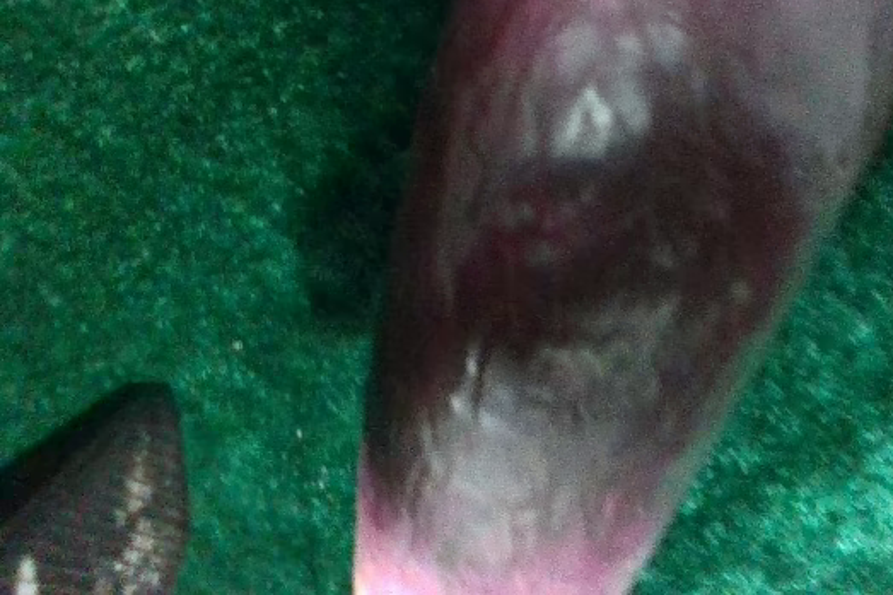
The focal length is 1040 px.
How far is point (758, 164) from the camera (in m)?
0.096
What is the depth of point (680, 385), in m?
0.103
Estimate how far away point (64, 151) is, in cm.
13.8
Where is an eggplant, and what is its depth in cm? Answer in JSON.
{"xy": [651, 202], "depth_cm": 9.5}
